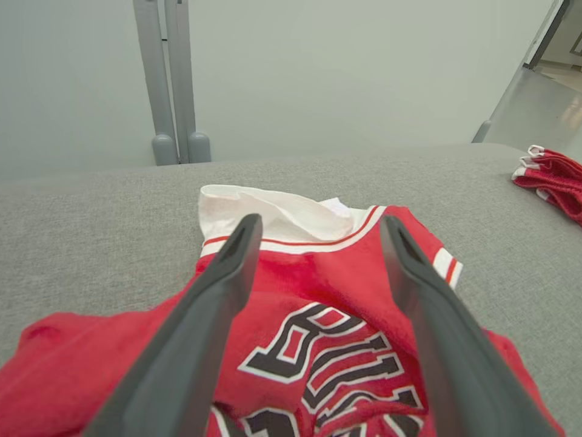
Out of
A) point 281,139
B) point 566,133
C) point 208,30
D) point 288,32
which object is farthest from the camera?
point 566,133

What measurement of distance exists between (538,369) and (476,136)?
1010mm

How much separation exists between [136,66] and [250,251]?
539 mm

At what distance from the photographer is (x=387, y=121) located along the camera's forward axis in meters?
0.775

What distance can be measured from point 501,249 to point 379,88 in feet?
1.812

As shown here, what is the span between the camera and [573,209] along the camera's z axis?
0.315 meters

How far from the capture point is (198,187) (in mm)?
280

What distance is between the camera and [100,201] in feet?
0.819

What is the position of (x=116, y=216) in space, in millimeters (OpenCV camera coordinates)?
(-136, -1, 237)

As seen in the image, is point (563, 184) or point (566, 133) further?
point (566, 133)

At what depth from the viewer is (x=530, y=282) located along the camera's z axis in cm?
24.0

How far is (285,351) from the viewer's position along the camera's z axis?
0.136 metres

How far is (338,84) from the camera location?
0.646m

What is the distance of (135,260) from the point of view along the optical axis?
0.207 metres

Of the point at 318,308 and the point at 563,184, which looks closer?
the point at 318,308

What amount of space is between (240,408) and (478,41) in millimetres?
950

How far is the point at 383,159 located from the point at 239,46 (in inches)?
13.68

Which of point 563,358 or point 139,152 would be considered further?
point 139,152

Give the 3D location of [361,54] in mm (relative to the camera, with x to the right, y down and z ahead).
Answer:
(154, -358, 618)

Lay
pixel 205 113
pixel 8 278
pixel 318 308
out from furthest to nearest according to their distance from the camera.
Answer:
pixel 205 113, pixel 8 278, pixel 318 308

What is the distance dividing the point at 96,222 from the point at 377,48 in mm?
639

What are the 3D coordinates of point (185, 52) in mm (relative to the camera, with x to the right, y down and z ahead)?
(-180, -283, 501)

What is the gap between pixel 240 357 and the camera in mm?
129
